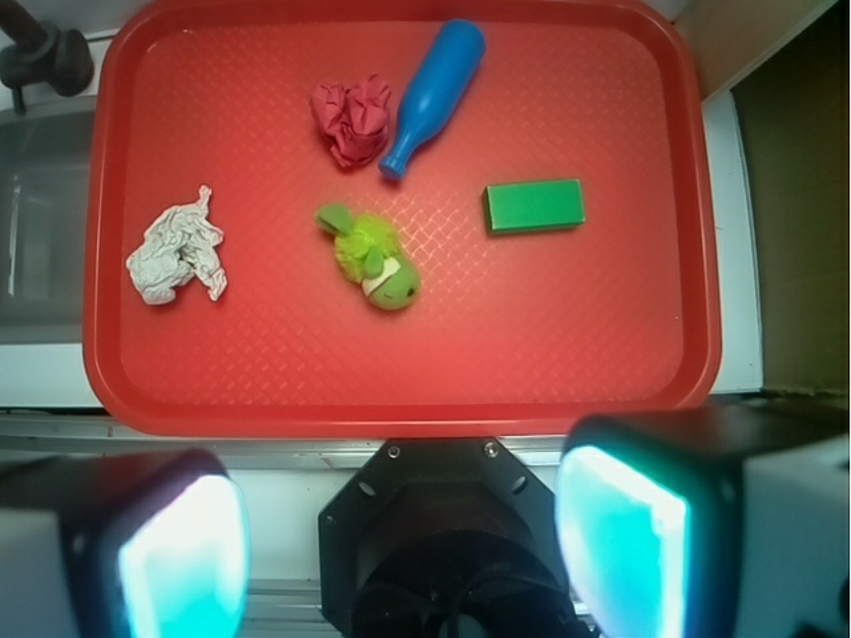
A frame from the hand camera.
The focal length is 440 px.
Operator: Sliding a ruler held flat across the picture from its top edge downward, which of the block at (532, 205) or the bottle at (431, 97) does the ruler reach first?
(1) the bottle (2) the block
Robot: 1
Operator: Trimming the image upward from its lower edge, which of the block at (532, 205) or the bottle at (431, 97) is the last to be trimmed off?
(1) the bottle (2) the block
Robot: 1
